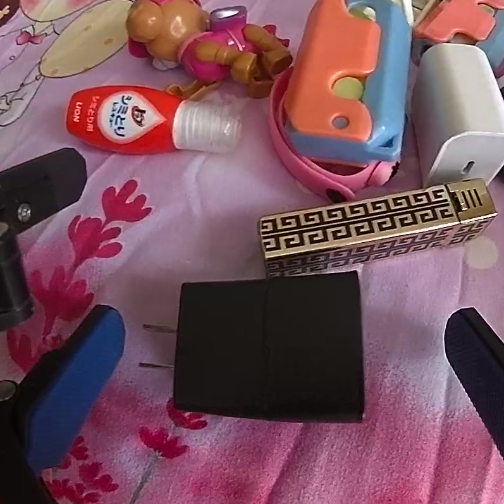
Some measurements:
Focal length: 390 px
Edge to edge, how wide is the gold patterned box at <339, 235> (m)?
about 0.020 metres

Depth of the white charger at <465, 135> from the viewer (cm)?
about 10.9 centimetres

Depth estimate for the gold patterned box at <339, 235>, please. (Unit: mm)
about 116 millimetres

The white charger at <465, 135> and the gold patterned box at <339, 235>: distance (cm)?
about 5.0 centimetres

